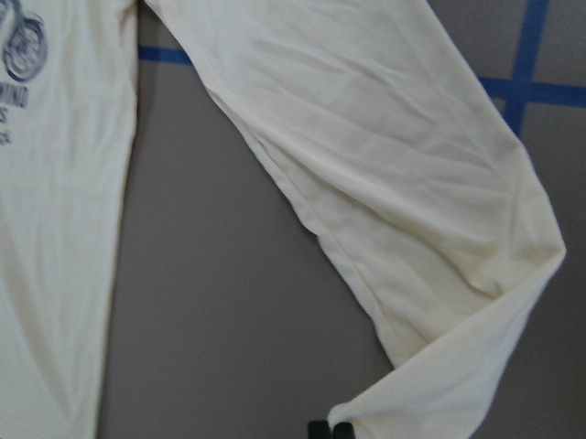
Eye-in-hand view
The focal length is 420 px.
1. Let me know whether pixel (519, 48) is farther from the camera than 35cm. (Y/N)
N
2. Say which is more distant from the camera: pixel (94, 404) or pixel (538, 235).
pixel (94, 404)
3. Can you tell how far pixel (108, 58) is from the camera in cm? Digits only.
32
4. Guess how far pixel (466, 16) is from the lens. Answer in cm. Digits only.
24
5. i need the depth for pixel (239, 85)
Answer in cm. Digits only.
28
6. Give the depth of pixel (150, 268) relative to the camera. Answer in cm. Digits only.
32
7. Taking depth into account, what's the distance between pixel (538, 235) and pixel (108, 58) in cm? Digits only.
32
